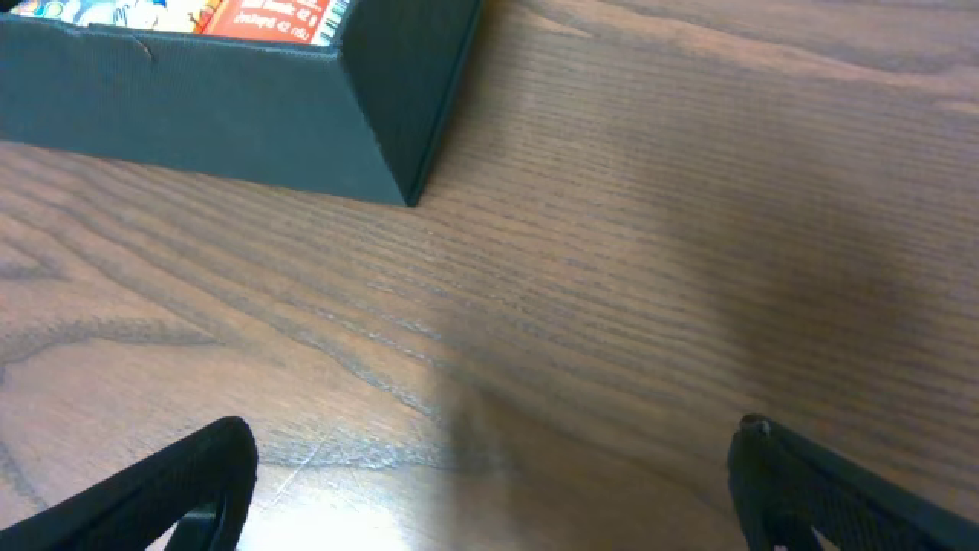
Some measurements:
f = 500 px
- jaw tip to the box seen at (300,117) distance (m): 0.12
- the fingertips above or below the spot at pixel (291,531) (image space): above
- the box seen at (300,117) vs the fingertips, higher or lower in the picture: higher
